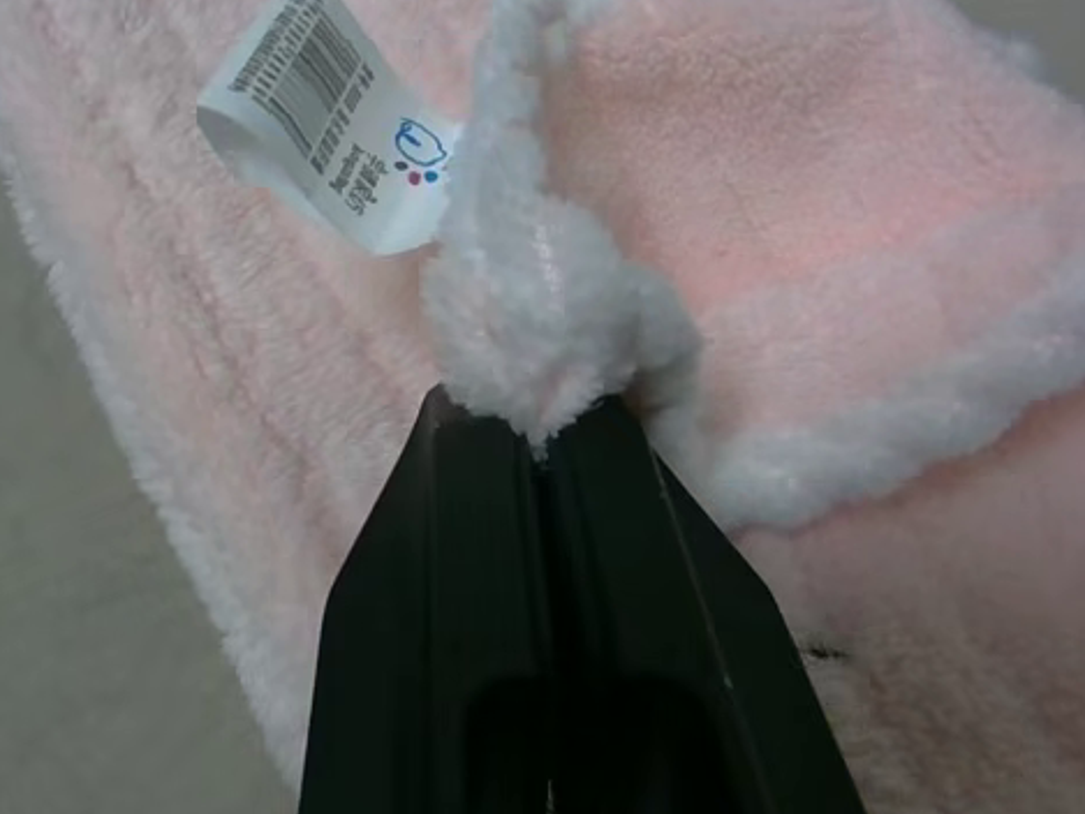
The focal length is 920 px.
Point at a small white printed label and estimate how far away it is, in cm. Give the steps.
Location: (338, 112)
Opposite edges: (241, 39), (434, 231)
Size in pixels = √((434 - 241)² + (231 - 39)²) = 272 px
Actual size ≈ 2.7 cm
Distance from the camera = focal length · actual size / size in pixels = 920 · 2.7 / 272 = 9.1 cm
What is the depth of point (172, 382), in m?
0.115
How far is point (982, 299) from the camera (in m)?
0.095
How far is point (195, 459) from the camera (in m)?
0.112
